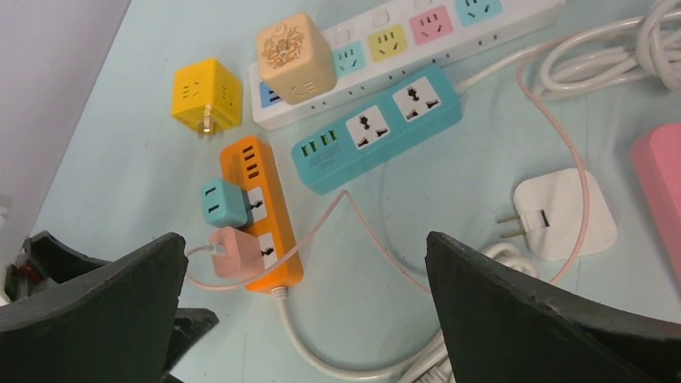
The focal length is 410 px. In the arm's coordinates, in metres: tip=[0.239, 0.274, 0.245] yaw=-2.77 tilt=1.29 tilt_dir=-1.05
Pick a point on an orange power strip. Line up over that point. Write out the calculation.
Orange power strip: pixel (247, 159)
Where the gripper would land: (437, 304)
Gap right in the image ≈ -0.165 m
Gap up in the image ≈ 0.150 m
Image right, in the arm's axes = (cos(yaw), sin(yaw)) = (cos(-2.77), sin(-2.77)) = (-0.932, -0.363)
Image up, in the arm's axes = (-sin(yaw), cos(yaw)) = (0.363, -0.932)
Move = gap right × image right + gap up × image up = -0.165 × (-0.932, -0.363) + 0.150 × (0.363, -0.932) = (0.208, -0.080) m
Target = tip + move = (0.239, 0.274) + (0.208, -0.080) = (0.447, 0.194) m
Length of the move = √(0.208² + (-0.080)²) = 0.223 m
Lined up already (within 0.02 m)? 0.223 ≥ 0.02, so no
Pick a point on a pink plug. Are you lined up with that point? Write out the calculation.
Pink plug: pixel (239, 265)
Where the gripper would land: (437, 304)
Gap right in the image ≈ -0.142 m
Gap up in the image ≈ 0.032 m
Image right, in the arm's axes = (cos(yaw), sin(yaw)) = (cos(-2.77), sin(-2.77)) = (-0.932, -0.363)
Image up, in the arm's axes = (-sin(yaw), cos(yaw)) = (0.363, -0.932)
Move = gap right × image right + gap up × image up = -0.142 × (-0.932, -0.363) + 0.032 × (0.363, -0.932) = (0.144, 0.022) m
Target = tip + move = (0.239, 0.274) + (0.144, 0.022) = (0.383, 0.296) m
Length of the move = √(0.144² + 0.022²) = 0.146 m
Lined up (within 0.02 m)? 0.146 ≥ 0.02, so no
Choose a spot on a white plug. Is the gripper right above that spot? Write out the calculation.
White plug: pixel (550, 193)
Where the gripper would land: (437, 304)
Gap right in the image ≈ 0.096 m
Gap up in the image ≈ 0.075 m
Image right, in the arm's axes = (cos(yaw), sin(yaw)) = (cos(-2.77), sin(-2.77)) = (-0.932, -0.363)
Image up, in the arm's axes = (-sin(yaw), cos(yaw)) = (0.363, -0.932)
Move = gap right × image right + gap up × image up = 0.096 × (-0.932, -0.363) + 0.075 × (0.363, -0.932) = (-0.062, -0.105) m
Target = tip + move = (0.239, 0.274) + (-0.062, -0.105) = (0.177, 0.169) m
Length of the move = √((-0.062)² + (-0.105)²) = 0.122 m
Lined up (within 0.02 m)? 0.122 ≥ 0.02, so no
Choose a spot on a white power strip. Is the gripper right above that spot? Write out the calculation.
White power strip: pixel (496, 1)
Where the gripper would land: (437, 304)
Gap right in the image ≈ 0.088 m
Gap up in the image ≈ 0.249 m
Image right, in the arm's axes = (cos(yaw), sin(yaw)) = (cos(-2.77), sin(-2.77)) = (-0.932, -0.363)
Image up, in the arm's axes = (-sin(yaw), cos(yaw)) = (0.363, -0.932)
Move = gap right × image right + gap up × image up = 0.088 × (-0.932, -0.363) + 0.249 × (0.363, -0.932) = (0.008, -0.264) m
Target = tip + move = (0.239, 0.274) + (0.008, -0.264) = (0.247, 0.010) m
Length of the move = √(0.008² + (-0.264)²) = 0.264 m
Lined up (within 0.02 m)? 0.264 ≥ 0.02, so no
